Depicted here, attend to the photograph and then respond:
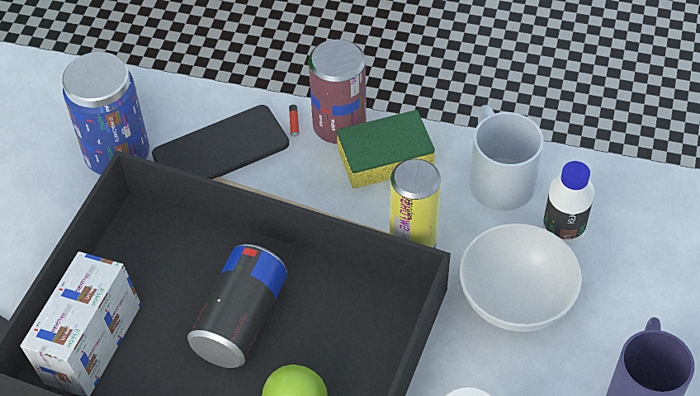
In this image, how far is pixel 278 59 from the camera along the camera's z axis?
2.40m

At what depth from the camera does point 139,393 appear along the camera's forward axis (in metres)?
1.25

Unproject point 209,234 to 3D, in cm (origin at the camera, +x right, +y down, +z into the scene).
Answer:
(-16.2, 4.2, 137.2)

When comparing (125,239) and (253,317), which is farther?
(125,239)

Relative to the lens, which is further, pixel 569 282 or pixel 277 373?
pixel 569 282

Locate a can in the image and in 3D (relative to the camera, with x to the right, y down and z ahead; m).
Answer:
(415, 201), at (0.068, 0.004, 1.240)

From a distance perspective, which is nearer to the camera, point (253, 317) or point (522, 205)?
point (253, 317)

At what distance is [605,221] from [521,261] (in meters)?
0.12

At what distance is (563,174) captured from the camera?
4.203ft

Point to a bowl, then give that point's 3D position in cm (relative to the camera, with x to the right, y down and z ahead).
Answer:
[520,276], at (19.1, 8.8, 133.0)

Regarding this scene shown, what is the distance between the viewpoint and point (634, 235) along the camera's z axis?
4.477 ft

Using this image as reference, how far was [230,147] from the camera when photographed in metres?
1.44

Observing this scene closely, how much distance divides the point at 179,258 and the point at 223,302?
0.437 feet

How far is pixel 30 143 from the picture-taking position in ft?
4.79

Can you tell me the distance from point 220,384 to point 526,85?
1264 millimetres

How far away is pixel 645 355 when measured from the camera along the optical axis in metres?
1.20

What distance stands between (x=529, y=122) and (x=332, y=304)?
30.6cm

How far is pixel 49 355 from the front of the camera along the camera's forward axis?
3.908 ft

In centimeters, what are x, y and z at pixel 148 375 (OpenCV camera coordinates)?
(-21.5, 19.0, 126.7)
